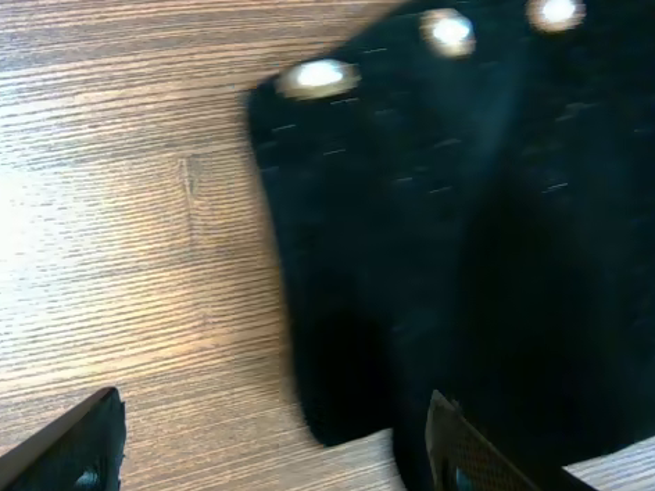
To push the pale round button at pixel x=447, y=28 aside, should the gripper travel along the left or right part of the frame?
right
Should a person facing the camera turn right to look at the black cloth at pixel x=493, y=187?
no
